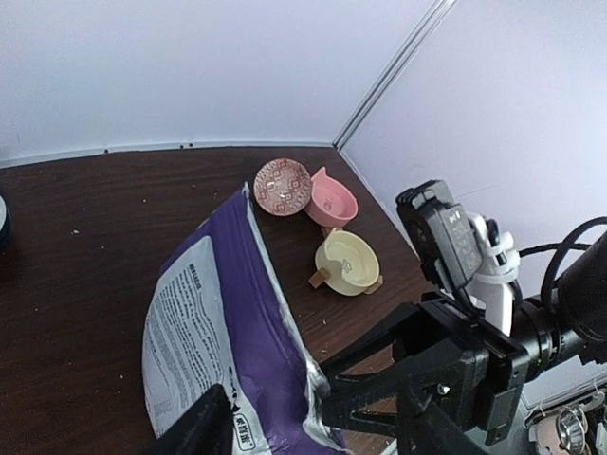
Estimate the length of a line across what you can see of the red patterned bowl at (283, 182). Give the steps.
Real span ≈ 11.8 cm
Edges: (282, 158), (282, 215)
Apparent span = 215 - 158 = 57 px
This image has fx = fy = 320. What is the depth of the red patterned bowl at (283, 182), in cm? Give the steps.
Distance from the camera = focal length * real span / apparent span = 320 * 11.8 / 57 = 66.2 cm
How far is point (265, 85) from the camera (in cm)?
66.2
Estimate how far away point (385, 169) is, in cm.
91.6
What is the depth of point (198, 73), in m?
0.542
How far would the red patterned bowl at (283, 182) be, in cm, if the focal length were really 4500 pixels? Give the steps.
Distance from the camera = focal length * real span / apparent span = 4500 * 11.8 / 57 = 931.6 cm
